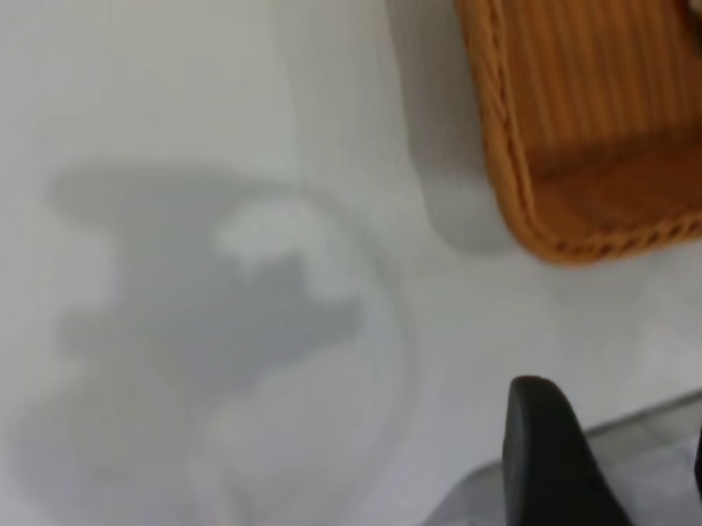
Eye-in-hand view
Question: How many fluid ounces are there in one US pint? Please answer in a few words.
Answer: 16 US fluid ounces

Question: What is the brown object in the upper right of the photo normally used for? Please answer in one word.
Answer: Storage

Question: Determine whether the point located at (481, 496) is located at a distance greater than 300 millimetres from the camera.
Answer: yes

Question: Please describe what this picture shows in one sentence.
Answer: The picture shows part of a brown woven basket with a braided rim on a pale surface, with grey shadows cast across the surface and a dark gripper finger at the lower right.

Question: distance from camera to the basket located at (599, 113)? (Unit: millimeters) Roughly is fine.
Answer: approximately 413 millimetres

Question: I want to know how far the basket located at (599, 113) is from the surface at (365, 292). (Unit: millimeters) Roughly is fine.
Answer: approximately 173 millimetres

